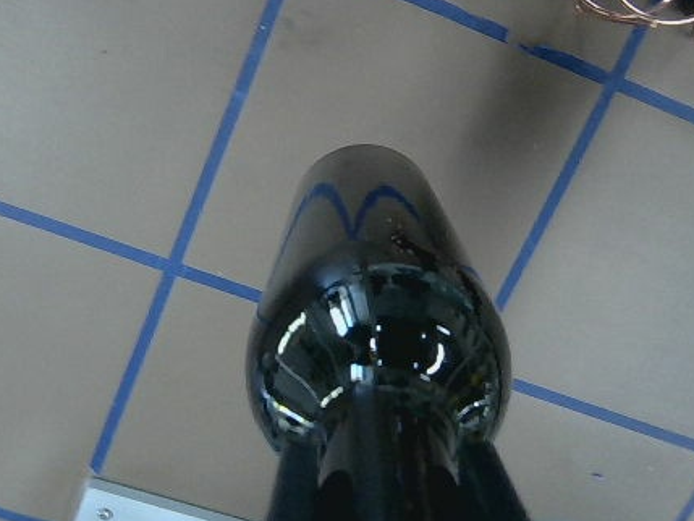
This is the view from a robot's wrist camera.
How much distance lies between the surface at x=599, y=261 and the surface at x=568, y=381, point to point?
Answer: 10.2 centimetres
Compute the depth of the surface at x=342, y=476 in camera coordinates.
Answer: 14.2 centimetres
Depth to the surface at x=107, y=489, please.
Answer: 60.1 centimetres
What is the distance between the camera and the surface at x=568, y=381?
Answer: 60.1 centimetres
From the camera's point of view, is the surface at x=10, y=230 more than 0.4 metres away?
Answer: yes
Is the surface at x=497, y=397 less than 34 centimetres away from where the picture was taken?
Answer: yes
